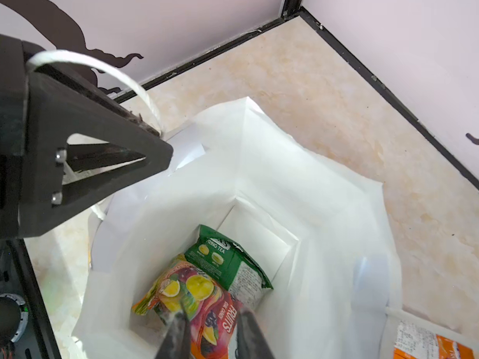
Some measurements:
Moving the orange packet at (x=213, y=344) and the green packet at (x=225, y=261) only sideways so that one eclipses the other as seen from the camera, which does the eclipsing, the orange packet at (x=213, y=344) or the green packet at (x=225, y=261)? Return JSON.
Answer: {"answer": "the orange packet"}
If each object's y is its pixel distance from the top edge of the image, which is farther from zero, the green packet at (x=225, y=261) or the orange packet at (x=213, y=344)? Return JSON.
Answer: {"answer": "the orange packet"}
